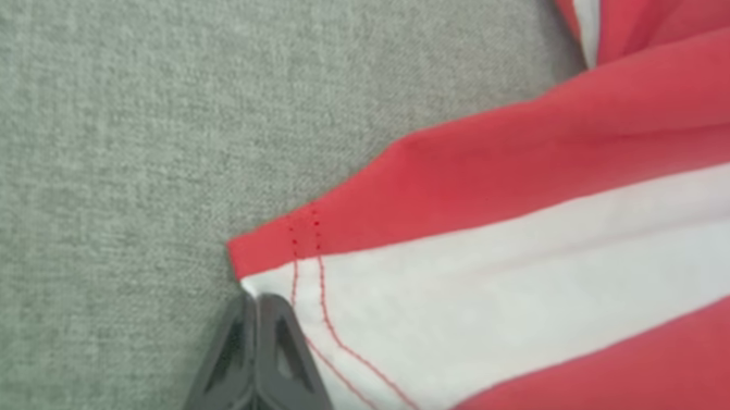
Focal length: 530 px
3D dist the surface at <588, 116> to the surface at <679, 299> = 1.8 inches.
the surface at <679, 299> distance to camera = 5.2 inches.
sensor-to-surface at <598, 169> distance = 5.4 inches.
the surface at <110, 239> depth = 3.4 inches.
distance from camera to the surface at <580, 50> = 7.1 inches.
camera-to-surface at <84, 182> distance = 3.4 inches.
